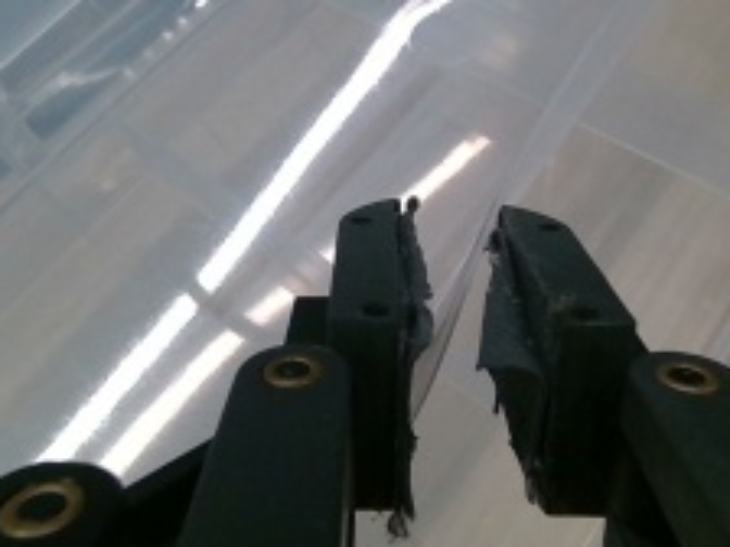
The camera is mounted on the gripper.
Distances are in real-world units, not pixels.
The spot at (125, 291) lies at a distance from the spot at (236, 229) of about 6.0 cm.
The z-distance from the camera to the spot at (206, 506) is 5.9 cm.
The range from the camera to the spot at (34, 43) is 40.5 cm.
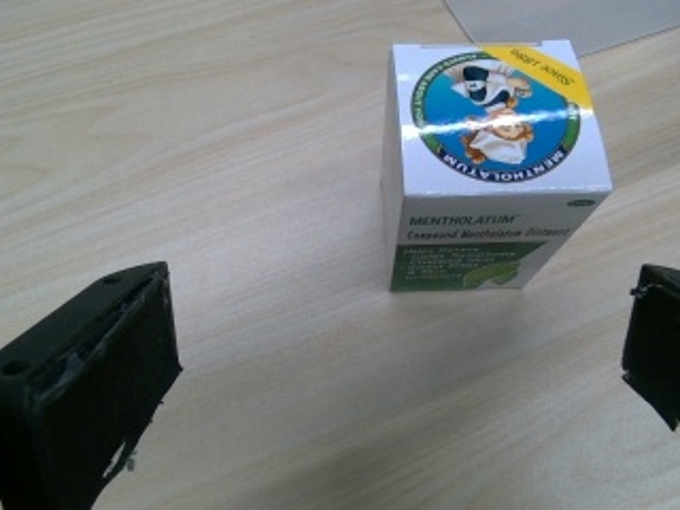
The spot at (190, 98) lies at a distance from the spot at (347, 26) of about 7.8 cm.
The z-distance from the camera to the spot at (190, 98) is 19.7 cm.
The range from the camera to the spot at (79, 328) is 6.8 cm.
